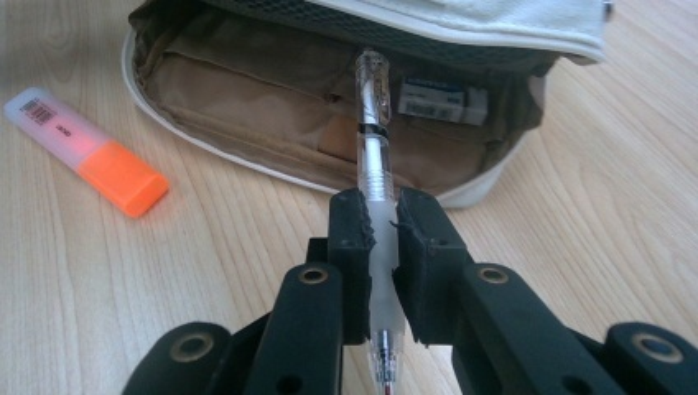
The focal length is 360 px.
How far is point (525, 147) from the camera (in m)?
0.183
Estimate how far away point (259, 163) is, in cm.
18.4
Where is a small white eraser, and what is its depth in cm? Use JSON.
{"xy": [440, 96], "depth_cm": 18.1}
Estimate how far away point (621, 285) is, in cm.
14.8
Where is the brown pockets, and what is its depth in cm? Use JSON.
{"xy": [270, 99], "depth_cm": 20.6}
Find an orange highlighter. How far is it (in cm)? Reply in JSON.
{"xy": [83, 148], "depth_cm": 18.3}
